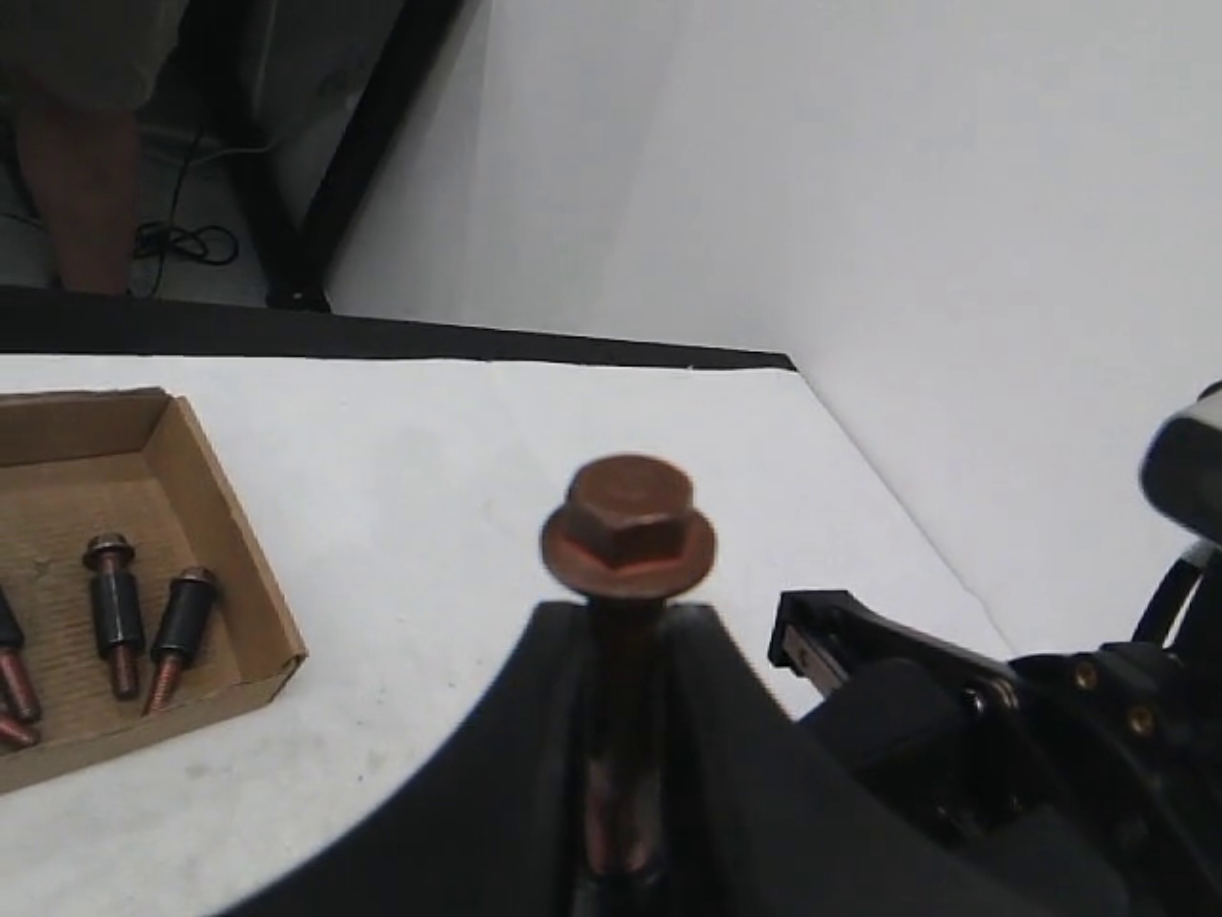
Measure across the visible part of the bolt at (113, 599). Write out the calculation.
Real span ≈ 7.3 cm
Edge pixels: (106, 533), (125, 699)
Apparent span = √((125 - 106)² + (699 - 533)²) = 167 px
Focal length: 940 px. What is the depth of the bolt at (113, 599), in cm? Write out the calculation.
Depth = focal length · real span / apparent span = 940 · 7.3 / 167 = 41.1 cm
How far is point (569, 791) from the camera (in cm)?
9.0
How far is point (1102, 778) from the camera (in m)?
0.16
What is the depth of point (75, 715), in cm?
37.4
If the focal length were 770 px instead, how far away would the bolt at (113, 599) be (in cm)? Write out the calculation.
Depth = focal length · real span / apparent span = 770 · 7.3 / 167 = 33.7 cm
